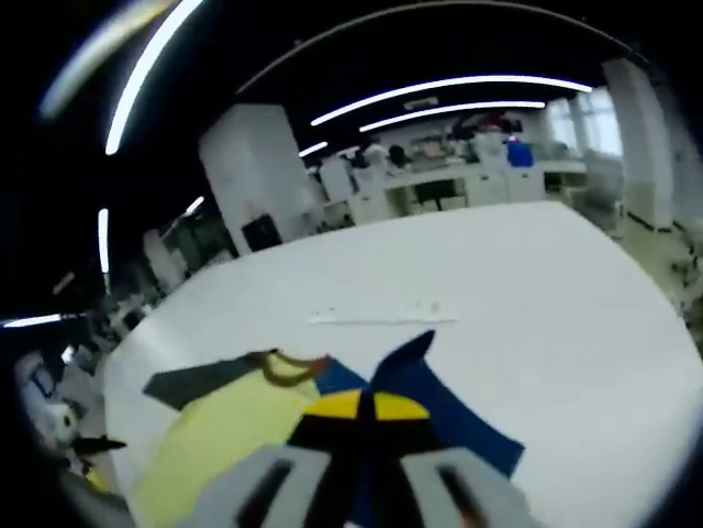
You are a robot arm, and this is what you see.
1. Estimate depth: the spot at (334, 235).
In camera coordinates, the spot at (334, 235) has a depth of 0.96 meters.
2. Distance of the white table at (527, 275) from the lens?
The distance from the camera to the white table at (527, 275) is 0.34 meters.
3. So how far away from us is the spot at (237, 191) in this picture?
The depth of the spot at (237, 191) is 2.49 meters.
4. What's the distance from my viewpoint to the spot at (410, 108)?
The spot at (410, 108) sits 4.68 meters from the camera.
